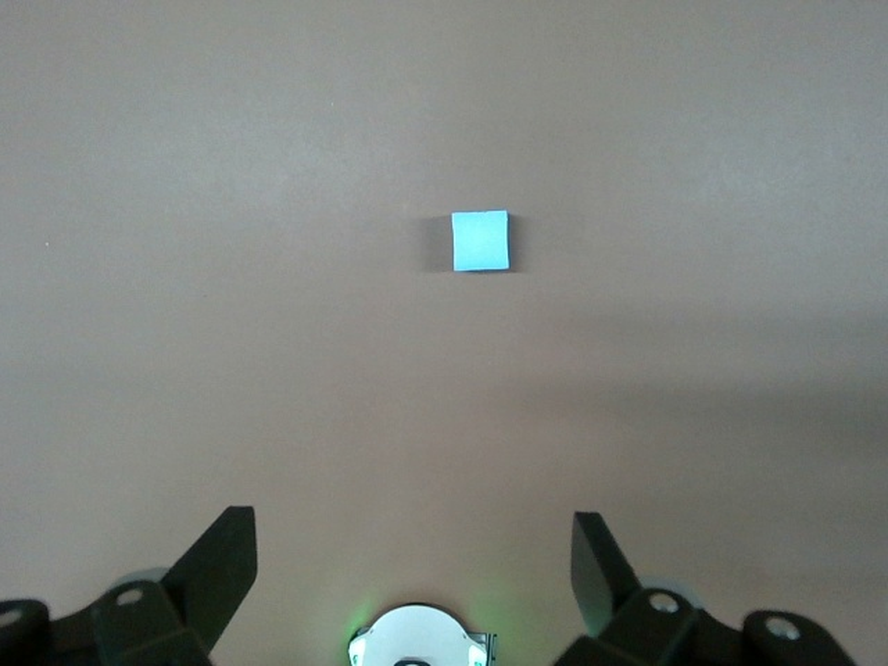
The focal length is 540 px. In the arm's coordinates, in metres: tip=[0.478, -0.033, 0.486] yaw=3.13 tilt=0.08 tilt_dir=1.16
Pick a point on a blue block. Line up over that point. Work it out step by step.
Blue block: pixel (482, 240)
Where the gripper would land: (453, 324)
Error right in the image ≈ 0.034 m
Error up in the image ≈ 0.097 m
Image right, in the arm's axes = (cos(yaw), sin(yaw)) = (cos(3.13), sin(3.13)) = (-1.000, 0.012)
Image up, in the arm's axes = (-sin(yaw), cos(yaw)) = (-0.012, -1.000)
Move = error right * image right + error up * image up = 0.034 * (-1.000, 0.012) + 0.097 * (-0.012, -1.000) = (-0.035, -0.097) m
Target = tip + move = (0.478, -0.033) + (-0.035, -0.097) = (0.443, -0.130) m
Distance to move = sqrt((-0.035)^2 + (-0.097)^2) = 0.103 m
Already lined up (within 0.02 m)? 0.103 >= 0.02, so no
